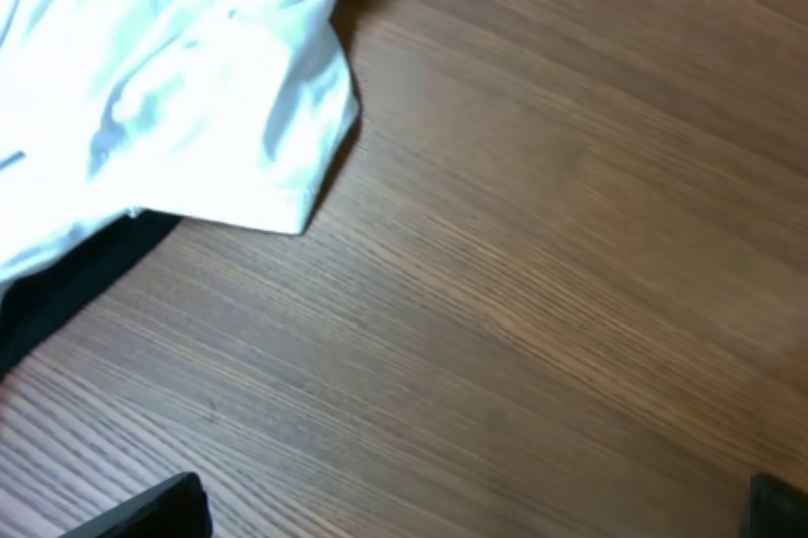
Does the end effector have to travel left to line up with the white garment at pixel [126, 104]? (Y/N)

Y

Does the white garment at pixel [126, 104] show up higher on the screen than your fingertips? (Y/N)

Y.

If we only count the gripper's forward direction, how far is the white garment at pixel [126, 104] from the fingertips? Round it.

Around 17 centimeters forward.

